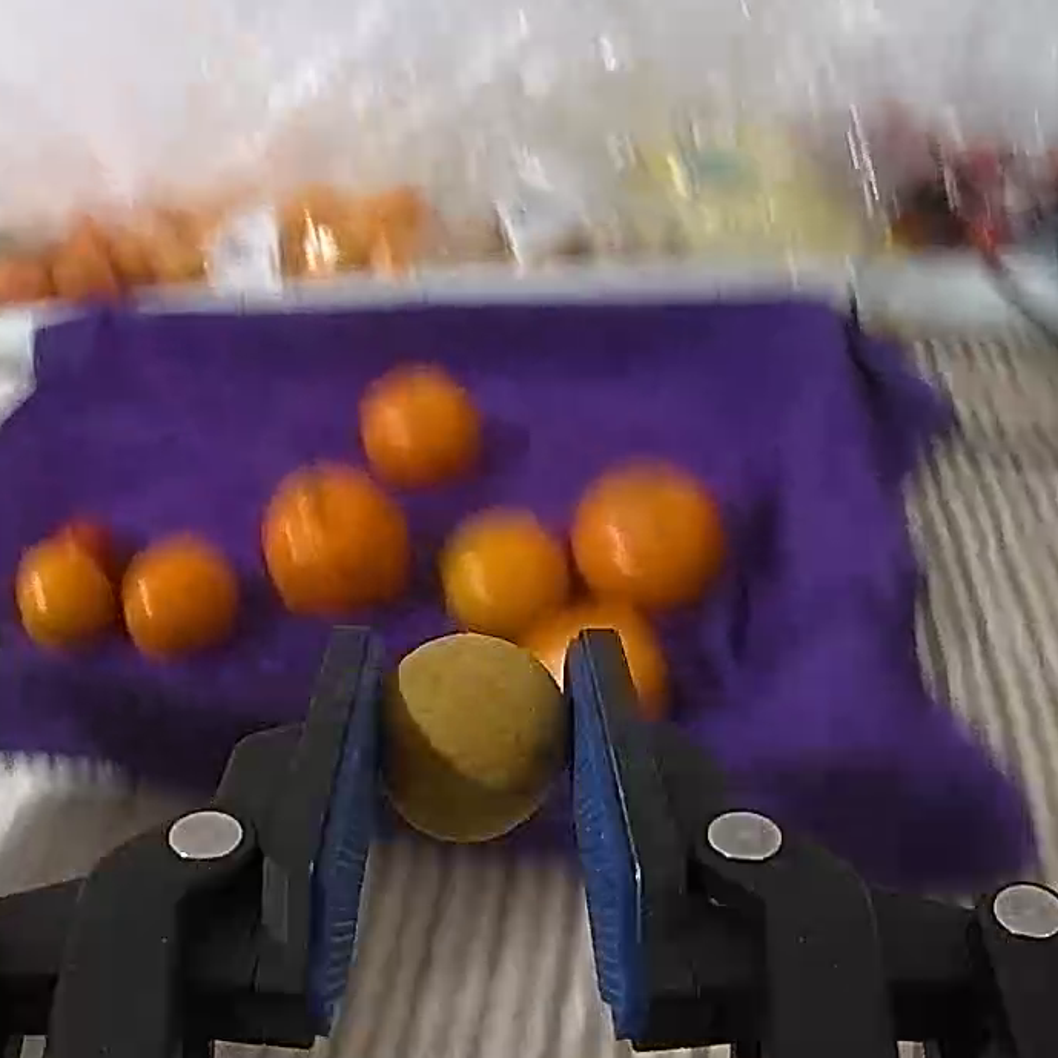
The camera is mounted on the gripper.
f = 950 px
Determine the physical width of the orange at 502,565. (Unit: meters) approximately 0.034 meters
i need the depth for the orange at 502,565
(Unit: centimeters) approximately 25.4 centimeters
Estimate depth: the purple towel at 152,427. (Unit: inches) approximately 15.1 inches
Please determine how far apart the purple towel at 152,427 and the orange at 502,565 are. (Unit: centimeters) approximately 19.7 centimeters
